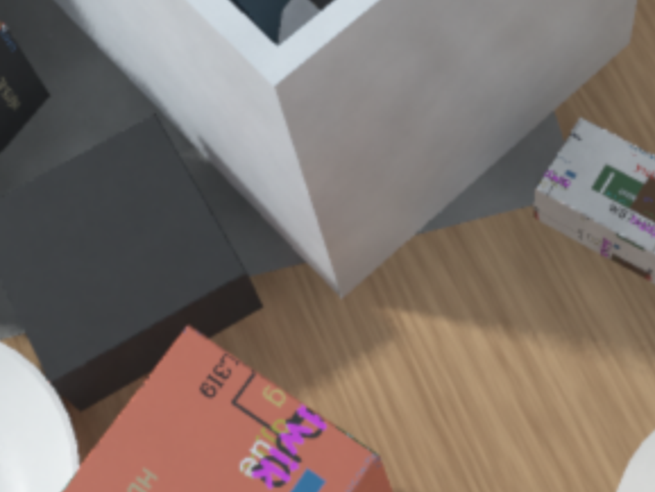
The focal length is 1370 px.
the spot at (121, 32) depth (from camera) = 0.641 m.
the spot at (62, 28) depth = 0.739 m.
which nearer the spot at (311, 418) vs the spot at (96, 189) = The spot at (311, 418).
